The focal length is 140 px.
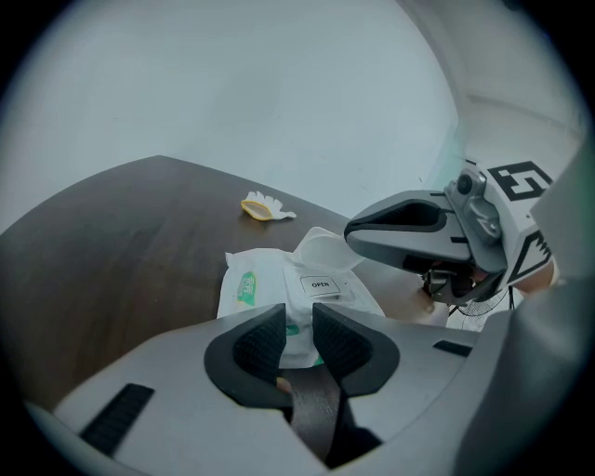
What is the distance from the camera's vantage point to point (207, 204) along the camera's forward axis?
0.279m

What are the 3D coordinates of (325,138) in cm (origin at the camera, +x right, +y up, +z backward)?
(14.1, 52.1, -63.8)

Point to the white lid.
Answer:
(324,249)

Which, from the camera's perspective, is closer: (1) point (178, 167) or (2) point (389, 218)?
(2) point (389, 218)

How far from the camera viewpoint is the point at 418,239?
9.1 cm

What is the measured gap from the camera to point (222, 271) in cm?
16.6

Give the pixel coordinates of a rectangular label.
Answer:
(321, 284)

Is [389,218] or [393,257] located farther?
[389,218]

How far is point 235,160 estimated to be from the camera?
1.840ft

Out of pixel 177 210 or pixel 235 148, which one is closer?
pixel 177 210

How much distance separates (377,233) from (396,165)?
1.199 metres

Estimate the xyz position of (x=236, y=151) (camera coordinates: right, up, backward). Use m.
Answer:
(-0.278, 0.388, -0.540)

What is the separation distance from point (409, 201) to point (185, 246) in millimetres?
277

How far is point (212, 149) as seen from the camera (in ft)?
1.627

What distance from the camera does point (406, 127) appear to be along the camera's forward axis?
732 millimetres

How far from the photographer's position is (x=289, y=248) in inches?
11.11

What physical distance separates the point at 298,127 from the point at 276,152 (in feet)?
0.528

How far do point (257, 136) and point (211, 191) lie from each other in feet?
1.250

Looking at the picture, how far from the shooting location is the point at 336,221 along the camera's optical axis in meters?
0.684
